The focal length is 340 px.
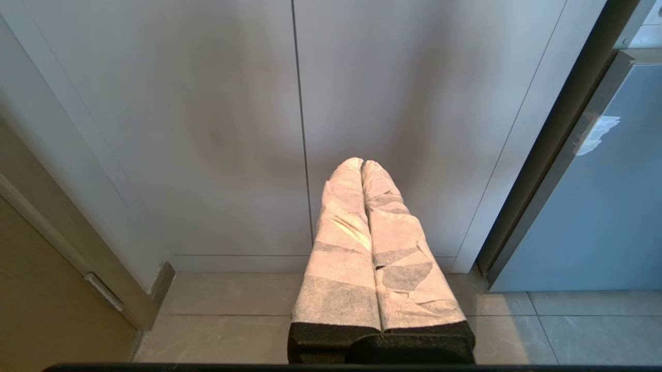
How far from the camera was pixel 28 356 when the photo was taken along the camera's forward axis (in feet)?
2.021

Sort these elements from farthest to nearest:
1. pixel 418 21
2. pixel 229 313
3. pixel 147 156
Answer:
pixel 229 313, pixel 147 156, pixel 418 21

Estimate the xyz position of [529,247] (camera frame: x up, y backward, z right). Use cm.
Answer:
(-16.3, -92.3, 55.2)

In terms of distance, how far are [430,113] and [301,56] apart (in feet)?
0.960

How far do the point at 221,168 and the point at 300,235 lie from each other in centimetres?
31.9

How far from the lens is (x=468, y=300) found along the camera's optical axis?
3.608 ft

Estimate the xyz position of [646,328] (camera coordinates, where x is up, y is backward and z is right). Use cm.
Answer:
(-42.9, -102.9, 97.1)

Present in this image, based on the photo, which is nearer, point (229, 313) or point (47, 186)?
point (47, 186)

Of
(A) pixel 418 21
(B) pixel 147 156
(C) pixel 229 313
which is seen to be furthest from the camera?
(C) pixel 229 313

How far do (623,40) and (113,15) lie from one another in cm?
87.8

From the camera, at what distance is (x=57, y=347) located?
0.676m

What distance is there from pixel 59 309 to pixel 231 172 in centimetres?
43.4

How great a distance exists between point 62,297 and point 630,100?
114.2cm

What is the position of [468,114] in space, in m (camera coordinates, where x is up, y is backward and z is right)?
(0.155, -0.724, 0.300)

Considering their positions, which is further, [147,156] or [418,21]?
[147,156]

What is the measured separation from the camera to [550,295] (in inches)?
43.50

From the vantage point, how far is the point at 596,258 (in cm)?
96.5

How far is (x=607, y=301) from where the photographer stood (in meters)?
1.088

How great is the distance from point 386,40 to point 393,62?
0.152 feet

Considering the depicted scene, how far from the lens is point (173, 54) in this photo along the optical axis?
62.0 cm

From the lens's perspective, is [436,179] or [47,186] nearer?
[47,186]

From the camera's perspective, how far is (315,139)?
2.506 feet

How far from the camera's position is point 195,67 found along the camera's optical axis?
639 mm
